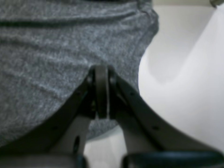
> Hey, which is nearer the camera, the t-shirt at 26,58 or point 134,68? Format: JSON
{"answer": "t-shirt at 26,58"}
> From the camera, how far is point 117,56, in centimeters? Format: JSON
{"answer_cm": 21.5}
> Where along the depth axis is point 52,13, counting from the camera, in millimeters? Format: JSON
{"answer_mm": 193}
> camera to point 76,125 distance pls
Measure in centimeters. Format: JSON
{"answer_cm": 6.7}
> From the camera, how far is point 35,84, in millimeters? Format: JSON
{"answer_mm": 165}
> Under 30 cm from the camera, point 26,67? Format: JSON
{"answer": true}
